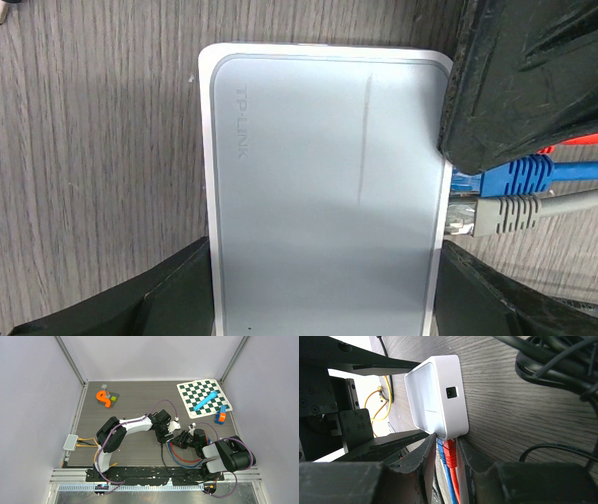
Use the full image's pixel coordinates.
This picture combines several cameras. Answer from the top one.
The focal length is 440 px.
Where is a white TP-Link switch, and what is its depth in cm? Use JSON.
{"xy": [322, 201], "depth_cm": 12.4}
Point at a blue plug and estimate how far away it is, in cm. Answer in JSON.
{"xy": [510, 176], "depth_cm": 13.2}
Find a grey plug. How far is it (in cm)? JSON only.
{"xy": [500, 213], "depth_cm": 13.8}
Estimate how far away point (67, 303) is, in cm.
15.8
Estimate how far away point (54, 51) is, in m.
0.128
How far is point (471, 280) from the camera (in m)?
0.104
